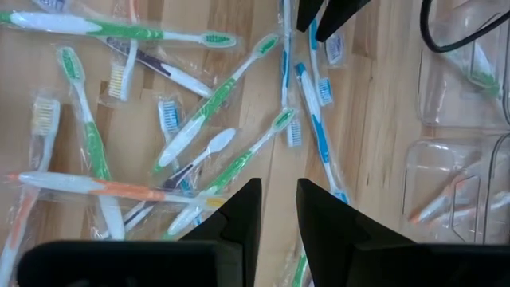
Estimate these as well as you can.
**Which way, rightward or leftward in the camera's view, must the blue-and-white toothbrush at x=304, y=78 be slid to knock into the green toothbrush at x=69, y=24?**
leftward

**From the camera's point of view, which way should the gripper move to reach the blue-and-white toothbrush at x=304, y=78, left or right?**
right

